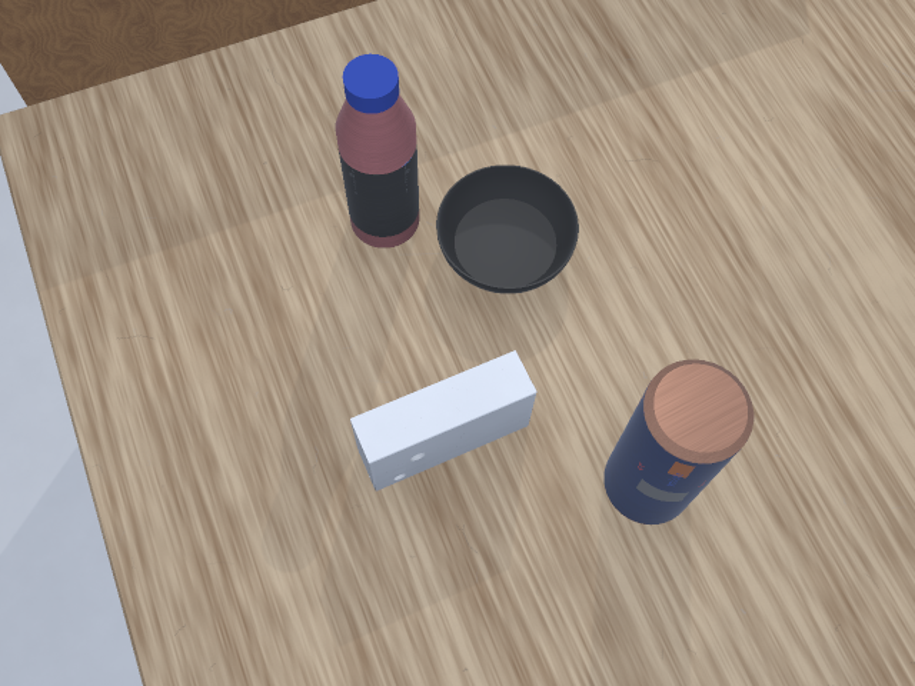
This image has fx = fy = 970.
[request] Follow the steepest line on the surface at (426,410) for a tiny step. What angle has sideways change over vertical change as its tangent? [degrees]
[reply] 90
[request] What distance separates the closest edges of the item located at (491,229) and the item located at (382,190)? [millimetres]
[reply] 14
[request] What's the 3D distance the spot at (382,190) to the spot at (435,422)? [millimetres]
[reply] 147
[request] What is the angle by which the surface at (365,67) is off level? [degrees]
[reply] 0
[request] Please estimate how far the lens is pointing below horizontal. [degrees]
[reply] 66
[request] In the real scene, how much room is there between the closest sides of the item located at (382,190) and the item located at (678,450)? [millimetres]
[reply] 195
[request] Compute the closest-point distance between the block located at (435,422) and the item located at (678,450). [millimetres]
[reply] 53
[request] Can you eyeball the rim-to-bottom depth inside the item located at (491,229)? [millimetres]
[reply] 23
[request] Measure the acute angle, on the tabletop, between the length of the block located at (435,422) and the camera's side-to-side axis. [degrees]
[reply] 24
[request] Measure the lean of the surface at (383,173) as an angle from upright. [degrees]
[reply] 0
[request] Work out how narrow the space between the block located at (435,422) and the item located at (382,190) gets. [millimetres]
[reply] 121
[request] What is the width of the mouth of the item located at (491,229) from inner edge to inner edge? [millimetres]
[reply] 89
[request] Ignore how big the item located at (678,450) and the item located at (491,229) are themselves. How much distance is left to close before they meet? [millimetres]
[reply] 109
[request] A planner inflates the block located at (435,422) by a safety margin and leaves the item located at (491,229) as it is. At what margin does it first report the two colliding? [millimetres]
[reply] 55
